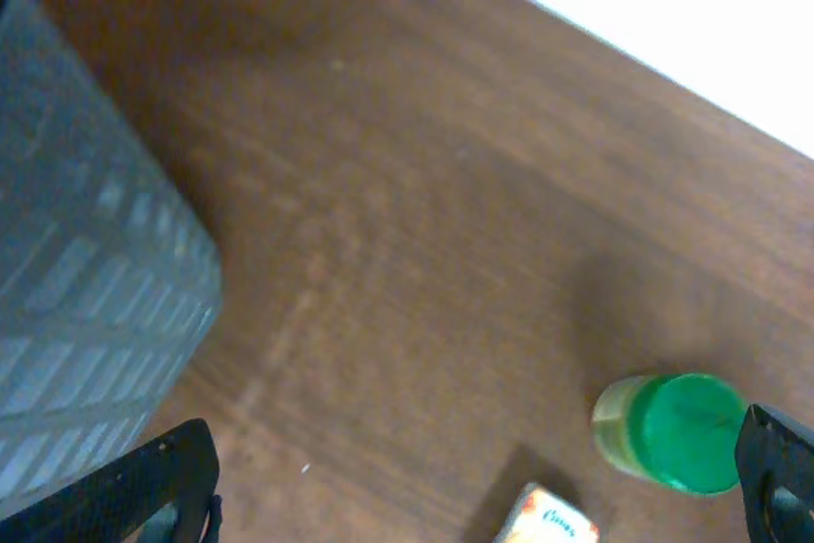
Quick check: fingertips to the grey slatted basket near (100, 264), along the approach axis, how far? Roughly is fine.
9 centimetres along the approach axis.
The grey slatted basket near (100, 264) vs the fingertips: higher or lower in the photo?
In the photo, the grey slatted basket near (100, 264) appears higher than the fingertips.
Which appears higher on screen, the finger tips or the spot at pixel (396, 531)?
The finger tips are higher in the picture.
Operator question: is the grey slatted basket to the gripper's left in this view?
yes
